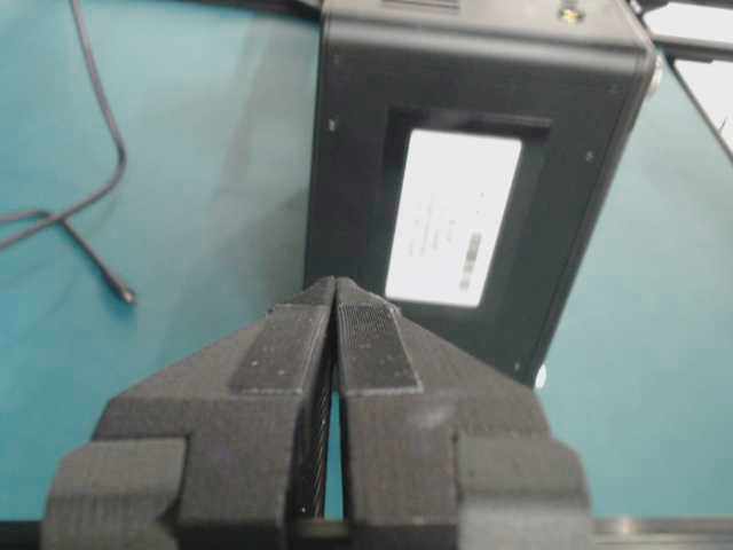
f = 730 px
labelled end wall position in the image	(355,138)
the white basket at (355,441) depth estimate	not in frame
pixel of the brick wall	not in this picture
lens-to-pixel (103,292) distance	16.7 inches
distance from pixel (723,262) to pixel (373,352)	18.1 inches
